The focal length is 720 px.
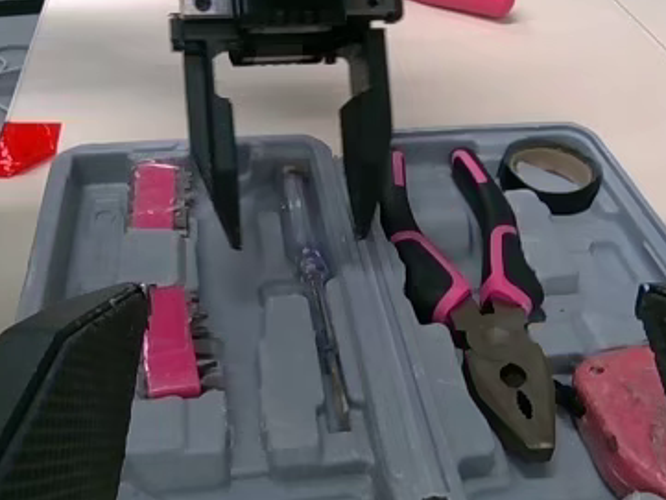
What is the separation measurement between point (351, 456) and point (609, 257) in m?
0.14

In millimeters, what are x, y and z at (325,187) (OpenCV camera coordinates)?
(-3, -26, 303)

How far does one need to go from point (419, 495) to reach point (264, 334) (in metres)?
0.08

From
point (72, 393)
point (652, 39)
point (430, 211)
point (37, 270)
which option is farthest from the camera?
point (652, 39)

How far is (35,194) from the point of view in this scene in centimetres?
31.7

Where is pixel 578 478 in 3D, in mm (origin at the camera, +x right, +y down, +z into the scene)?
(73, 68, 212)

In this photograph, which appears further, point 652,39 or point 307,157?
point 652,39

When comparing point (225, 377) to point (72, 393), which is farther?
point (225, 377)

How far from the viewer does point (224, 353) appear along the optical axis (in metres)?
0.24

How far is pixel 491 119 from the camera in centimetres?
37.4

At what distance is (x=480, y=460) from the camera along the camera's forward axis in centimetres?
21.3

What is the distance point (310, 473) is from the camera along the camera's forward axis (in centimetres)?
21.1

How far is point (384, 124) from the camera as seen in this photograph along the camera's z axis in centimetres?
25.9

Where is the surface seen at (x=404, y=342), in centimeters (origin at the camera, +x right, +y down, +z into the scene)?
(2.4, 3.1, 24.5)

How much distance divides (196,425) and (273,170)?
0.444ft

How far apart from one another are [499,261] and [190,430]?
127mm

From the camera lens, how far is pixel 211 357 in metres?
0.24

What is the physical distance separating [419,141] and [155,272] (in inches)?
5.35

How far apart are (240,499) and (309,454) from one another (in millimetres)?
23

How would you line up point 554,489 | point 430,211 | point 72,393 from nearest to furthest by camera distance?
point 72,393
point 554,489
point 430,211

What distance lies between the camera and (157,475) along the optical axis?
209 millimetres

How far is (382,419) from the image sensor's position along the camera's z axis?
0.22 meters

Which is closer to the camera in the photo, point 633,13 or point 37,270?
point 37,270
